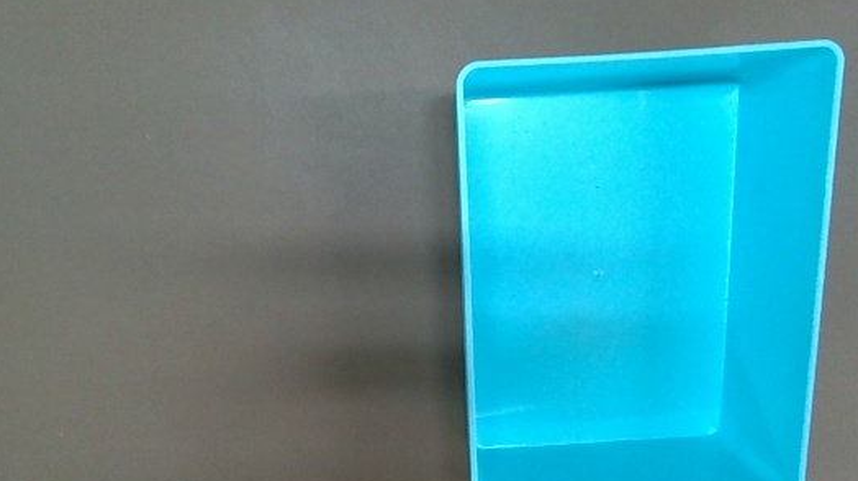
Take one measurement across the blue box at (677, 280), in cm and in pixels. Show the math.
Real size ≈ 25.0 cm
Edge pixels: (465, 288), (823, 276)
Size in pixels = sqrt((823 - 465)^2 + (288 - 276)^2) = 358 px
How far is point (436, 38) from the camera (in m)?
0.48
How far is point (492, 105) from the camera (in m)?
0.49
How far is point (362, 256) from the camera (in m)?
0.52
